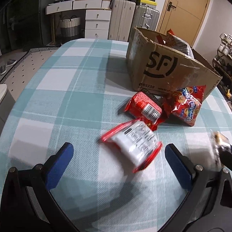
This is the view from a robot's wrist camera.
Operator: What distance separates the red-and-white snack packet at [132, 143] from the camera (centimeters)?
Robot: About 14.7 cm from the camera.
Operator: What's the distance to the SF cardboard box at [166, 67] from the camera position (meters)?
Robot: Somewhere near 0.187 m.
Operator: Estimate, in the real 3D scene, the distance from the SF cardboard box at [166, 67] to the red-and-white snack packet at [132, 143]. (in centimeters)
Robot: That's roughly 15.9 cm.
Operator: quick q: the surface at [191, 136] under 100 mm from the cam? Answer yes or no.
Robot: No.
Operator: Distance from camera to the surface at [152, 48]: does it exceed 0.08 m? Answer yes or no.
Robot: Yes.
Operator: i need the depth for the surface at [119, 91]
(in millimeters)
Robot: 245 mm.
